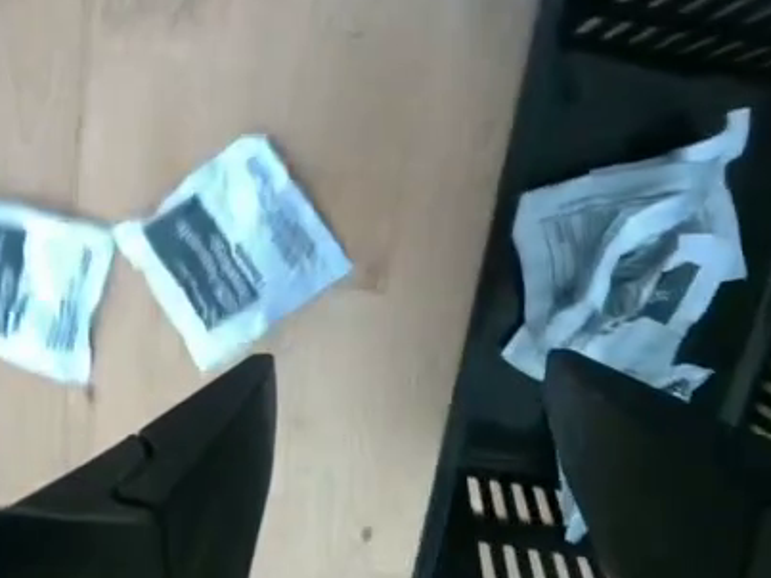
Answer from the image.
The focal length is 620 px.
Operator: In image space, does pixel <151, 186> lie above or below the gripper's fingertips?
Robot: above
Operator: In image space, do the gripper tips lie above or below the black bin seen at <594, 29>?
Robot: below
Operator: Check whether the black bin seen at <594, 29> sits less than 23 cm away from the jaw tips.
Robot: yes
